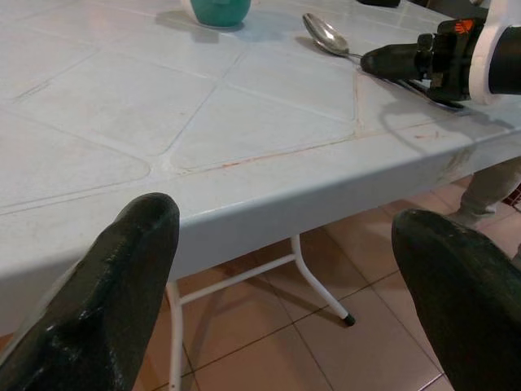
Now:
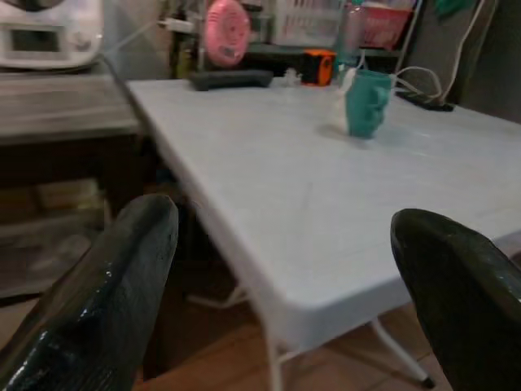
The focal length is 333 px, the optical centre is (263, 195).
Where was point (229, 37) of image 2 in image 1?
out of view
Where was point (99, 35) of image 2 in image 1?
out of view
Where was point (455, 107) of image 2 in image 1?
[406, 1]
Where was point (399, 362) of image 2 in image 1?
[326, 298]
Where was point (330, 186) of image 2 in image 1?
[79, 96]
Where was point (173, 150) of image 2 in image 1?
out of view
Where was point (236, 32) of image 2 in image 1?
out of view
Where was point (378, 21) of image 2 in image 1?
out of view
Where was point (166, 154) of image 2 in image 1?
out of view
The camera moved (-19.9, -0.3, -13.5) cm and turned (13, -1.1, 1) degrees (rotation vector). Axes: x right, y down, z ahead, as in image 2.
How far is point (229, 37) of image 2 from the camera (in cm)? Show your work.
In image 1: out of view, so can't triangulate
Estimated depth ≈ 78.7 cm
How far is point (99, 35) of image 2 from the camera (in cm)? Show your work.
In image 1: out of view, so can't triangulate
Estimated depth ≈ 77.6 cm
